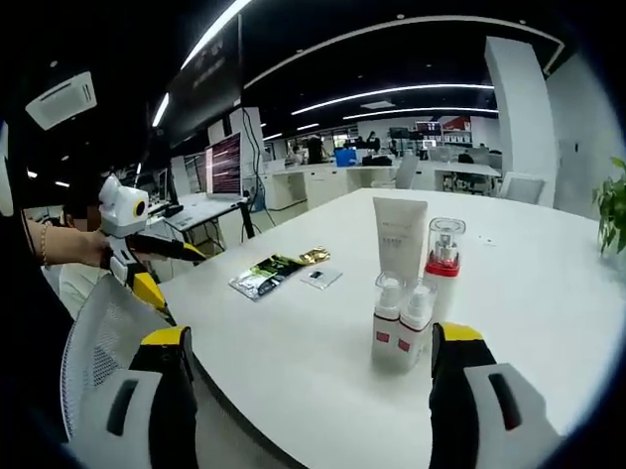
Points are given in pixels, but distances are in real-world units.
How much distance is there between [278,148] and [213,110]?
5.228 metres

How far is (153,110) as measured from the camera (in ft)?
7.458

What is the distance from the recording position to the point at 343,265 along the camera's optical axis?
46.5cm

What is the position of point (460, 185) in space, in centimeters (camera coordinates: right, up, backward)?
(244.5, 80.9, -278.1)

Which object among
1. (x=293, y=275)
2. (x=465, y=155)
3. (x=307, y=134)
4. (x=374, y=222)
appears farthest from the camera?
(x=307, y=134)

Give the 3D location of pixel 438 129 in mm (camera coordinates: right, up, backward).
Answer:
(3067, 2564, -3966)

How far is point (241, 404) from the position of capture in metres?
0.182

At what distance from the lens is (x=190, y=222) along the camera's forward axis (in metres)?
0.586

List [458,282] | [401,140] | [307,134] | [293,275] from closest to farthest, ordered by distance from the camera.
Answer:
[458,282] < [293,275] < [401,140] < [307,134]

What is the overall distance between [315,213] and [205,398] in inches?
30.68

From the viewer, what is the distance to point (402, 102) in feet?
15.100

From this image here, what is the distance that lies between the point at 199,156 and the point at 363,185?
387.5cm

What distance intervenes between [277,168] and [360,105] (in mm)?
3311

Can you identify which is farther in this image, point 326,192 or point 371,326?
point 326,192

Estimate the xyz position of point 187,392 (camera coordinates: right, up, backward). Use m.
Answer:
(-0.045, -0.057, -0.050)

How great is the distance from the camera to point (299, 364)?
0.787 ft

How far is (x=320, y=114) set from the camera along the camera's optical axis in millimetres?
5138

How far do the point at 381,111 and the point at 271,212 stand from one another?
425.1 cm

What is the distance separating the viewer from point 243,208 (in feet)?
2.891

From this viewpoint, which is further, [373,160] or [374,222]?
[373,160]

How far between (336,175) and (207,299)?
265.4 centimetres

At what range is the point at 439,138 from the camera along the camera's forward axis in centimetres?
403.9

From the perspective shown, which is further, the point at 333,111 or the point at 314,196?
the point at 333,111
